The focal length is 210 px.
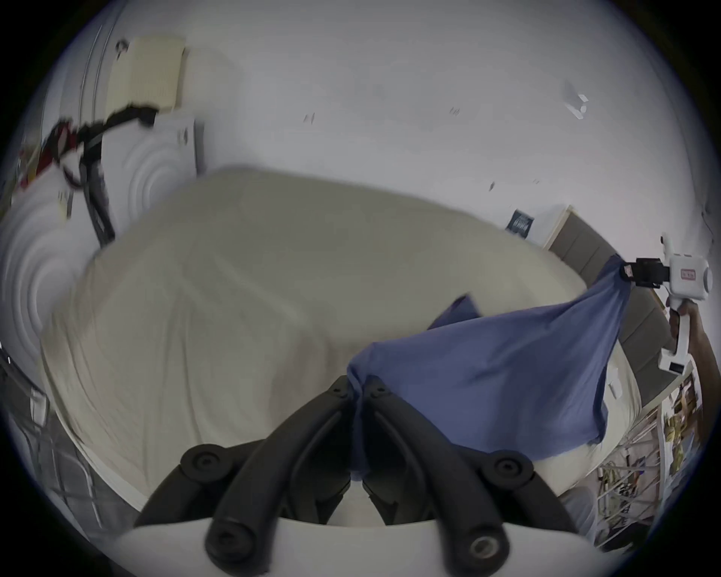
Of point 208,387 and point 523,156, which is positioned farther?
point 523,156

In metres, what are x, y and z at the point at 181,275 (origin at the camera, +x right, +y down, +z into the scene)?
(-0.345, -0.028, 0.313)

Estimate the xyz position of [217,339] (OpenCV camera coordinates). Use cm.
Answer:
(-20.4, 7.2, 25.5)

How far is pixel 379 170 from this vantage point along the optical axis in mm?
908

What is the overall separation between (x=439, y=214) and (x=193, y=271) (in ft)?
2.81

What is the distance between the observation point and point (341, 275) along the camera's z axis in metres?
0.40

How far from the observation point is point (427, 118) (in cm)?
72.1

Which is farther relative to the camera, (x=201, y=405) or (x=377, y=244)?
(x=377, y=244)

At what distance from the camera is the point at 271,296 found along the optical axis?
0.33 metres

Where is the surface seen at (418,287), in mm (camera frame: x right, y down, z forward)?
(118, -5, 426)

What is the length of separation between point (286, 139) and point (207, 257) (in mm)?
795

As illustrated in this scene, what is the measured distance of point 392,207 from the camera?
743mm

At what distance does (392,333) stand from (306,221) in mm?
373

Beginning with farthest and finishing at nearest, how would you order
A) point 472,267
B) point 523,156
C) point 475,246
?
point 523,156 > point 475,246 > point 472,267

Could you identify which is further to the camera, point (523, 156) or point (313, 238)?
point (523, 156)

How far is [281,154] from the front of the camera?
2.820ft

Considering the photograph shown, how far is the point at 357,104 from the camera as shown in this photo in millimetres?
704

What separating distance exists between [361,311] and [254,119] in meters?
1.08

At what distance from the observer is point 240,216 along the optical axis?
493 millimetres

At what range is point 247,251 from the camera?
1.302ft

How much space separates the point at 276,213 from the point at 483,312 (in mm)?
576

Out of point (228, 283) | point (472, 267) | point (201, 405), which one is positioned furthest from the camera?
point (472, 267)

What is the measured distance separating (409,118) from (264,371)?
1.05m
